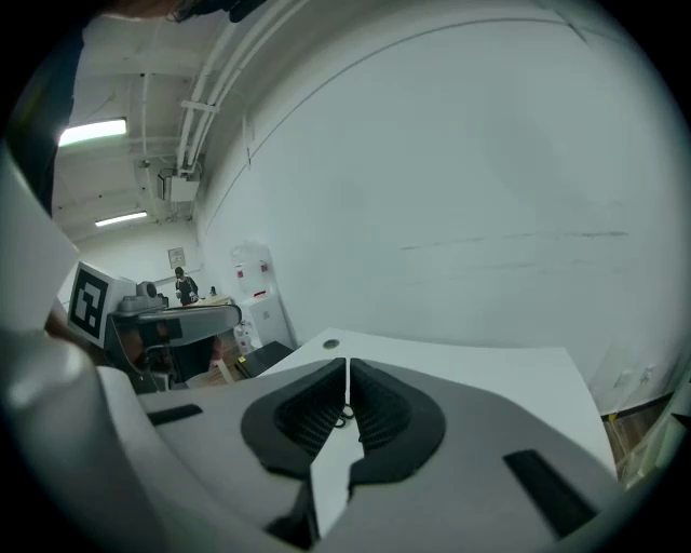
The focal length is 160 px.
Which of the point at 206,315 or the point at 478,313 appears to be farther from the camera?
the point at 478,313

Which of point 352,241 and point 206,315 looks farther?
point 352,241

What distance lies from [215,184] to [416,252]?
9.284ft

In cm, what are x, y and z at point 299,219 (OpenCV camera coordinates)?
(-30.0, -36.4, 98.4)

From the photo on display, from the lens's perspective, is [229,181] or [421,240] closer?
[421,240]

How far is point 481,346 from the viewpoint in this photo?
548mm

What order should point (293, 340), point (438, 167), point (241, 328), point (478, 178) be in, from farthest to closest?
point (241, 328)
point (293, 340)
point (438, 167)
point (478, 178)

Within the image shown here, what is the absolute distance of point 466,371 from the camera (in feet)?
1.096

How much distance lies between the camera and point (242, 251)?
46.44 inches

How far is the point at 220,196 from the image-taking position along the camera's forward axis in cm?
175.9

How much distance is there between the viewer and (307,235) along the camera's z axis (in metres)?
0.980

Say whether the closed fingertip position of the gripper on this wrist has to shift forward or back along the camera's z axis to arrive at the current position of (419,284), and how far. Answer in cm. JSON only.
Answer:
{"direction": "forward", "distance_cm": 55.6}

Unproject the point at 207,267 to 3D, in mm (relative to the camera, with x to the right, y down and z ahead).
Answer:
(-3193, -220, 3079)

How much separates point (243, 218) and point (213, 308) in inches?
68.31

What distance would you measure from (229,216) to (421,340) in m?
2.302

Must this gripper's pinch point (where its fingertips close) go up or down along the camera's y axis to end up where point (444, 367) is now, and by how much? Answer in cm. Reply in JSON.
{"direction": "down", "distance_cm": 19.6}

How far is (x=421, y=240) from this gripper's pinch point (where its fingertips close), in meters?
0.627

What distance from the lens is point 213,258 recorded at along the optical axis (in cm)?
255.7

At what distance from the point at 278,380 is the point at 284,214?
117.3 centimetres

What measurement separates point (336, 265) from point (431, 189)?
1.947ft

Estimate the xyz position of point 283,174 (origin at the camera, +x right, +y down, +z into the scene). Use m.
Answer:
(-0.434, -0.704, 0.970)

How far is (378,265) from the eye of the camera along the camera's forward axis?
0.755 m

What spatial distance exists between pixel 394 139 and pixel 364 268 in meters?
0.601

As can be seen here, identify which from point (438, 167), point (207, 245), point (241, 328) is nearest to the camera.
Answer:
point (438, 167)

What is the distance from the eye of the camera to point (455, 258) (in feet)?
1.819

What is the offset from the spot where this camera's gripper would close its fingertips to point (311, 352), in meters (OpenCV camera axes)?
(-0.127, 0.235, 0.472)

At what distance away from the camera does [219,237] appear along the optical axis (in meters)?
2.062
